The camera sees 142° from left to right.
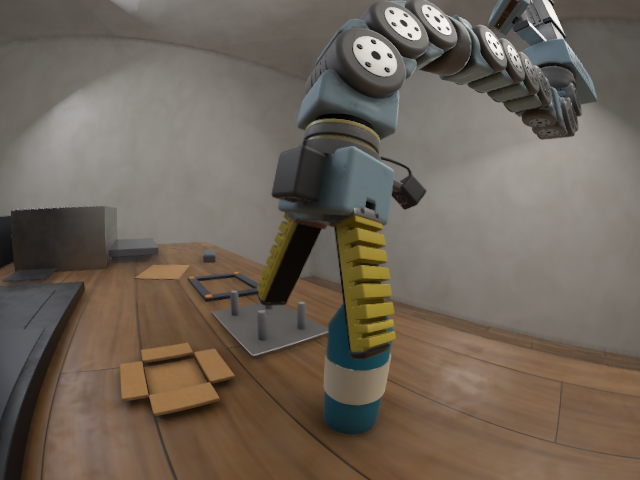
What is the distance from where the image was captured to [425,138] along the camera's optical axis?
2403 millimetres

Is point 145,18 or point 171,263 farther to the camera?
point 145,18

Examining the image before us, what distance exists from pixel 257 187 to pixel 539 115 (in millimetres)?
3090

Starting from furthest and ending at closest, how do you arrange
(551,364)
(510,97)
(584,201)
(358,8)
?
(358,8) → (584,201) → (510,97) → (551,364)

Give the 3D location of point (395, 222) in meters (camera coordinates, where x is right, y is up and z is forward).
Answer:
(0.838, 0.194, 2.771)

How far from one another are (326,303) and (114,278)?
0.69 meters

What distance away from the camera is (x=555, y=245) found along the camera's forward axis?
1.49 metres

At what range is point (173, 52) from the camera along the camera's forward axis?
212.8cm

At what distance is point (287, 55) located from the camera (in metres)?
2.69

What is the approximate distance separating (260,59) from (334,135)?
3.55m

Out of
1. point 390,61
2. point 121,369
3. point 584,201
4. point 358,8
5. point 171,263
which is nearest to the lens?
point 390,61

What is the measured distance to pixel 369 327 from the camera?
14.4 cm

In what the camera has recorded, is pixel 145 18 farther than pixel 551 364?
Yes

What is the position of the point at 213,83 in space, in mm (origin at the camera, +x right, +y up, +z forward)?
(-1297, 1906, 2548)

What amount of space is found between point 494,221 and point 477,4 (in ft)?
6.83

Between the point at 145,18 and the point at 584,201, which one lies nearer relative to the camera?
the point at 584,201

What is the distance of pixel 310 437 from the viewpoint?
203 mm

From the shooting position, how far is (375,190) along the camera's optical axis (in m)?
0.17

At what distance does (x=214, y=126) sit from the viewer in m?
2.67

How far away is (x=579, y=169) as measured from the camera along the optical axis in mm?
1264

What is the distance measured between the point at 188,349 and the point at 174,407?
13.2 centimetres

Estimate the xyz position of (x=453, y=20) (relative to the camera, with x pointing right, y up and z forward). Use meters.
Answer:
(0.164, 0.270, 0.204)

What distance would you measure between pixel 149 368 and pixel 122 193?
265.5cm
